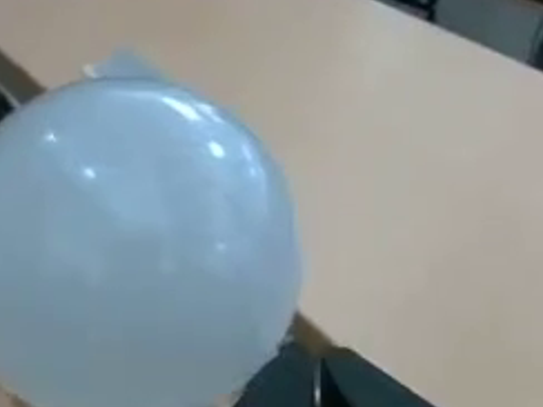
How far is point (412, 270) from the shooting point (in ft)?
2.001

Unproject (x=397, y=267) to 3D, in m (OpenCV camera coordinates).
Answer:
(0.106, 0.055, 0.610)

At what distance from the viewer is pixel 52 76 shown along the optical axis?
841 mm

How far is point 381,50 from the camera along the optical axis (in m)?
1.100

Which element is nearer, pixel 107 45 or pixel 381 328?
pixel 381 328

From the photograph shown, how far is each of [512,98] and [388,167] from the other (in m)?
0.328

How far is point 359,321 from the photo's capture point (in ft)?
1.773

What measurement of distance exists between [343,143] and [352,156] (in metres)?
0.030

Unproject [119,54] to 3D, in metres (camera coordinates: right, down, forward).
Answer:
(-0.194, -0.188, 0.935)

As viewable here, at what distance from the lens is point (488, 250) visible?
65.7 centimetres

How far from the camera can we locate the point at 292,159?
0.753m

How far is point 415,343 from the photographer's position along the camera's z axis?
0.529 m

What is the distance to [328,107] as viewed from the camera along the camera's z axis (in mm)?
884

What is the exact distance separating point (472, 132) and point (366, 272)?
359mm

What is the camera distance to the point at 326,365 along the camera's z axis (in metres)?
0.097

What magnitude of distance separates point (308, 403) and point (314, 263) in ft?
1.696

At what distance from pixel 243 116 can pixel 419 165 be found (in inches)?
7.93

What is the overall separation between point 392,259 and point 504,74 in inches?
22.93

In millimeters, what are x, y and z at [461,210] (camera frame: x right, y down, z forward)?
(186, 7, 712)
